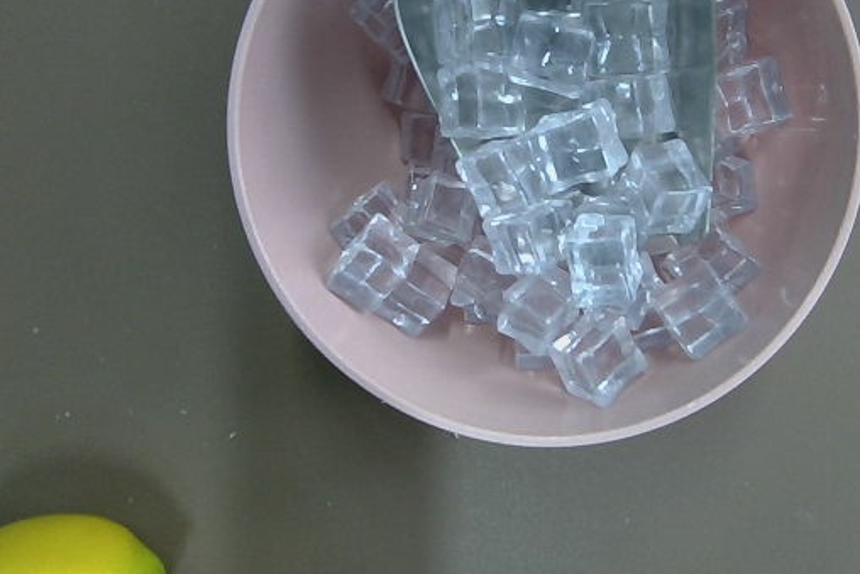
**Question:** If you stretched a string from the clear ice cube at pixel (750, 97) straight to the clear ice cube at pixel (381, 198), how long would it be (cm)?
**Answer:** 14.3 centimetres

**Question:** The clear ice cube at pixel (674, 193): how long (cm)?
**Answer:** 3.2 centimetres

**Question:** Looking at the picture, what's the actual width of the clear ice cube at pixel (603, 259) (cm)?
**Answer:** 2.4 centimetres

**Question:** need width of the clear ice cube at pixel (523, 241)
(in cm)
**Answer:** 2.4 centimetres

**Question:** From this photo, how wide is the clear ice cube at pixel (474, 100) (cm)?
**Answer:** 2.7 centimetres

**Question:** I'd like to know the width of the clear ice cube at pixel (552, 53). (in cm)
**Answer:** 2.5 centimetres

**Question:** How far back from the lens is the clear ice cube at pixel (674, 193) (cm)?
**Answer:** 25.1 centimetres

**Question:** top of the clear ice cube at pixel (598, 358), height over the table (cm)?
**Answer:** 7.6 centimetres

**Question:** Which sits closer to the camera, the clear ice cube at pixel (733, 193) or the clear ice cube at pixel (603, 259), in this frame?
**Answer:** the clear ice cube at pixel (603, 259)

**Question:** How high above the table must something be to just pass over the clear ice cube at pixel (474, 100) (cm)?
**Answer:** 8.8 centimetres

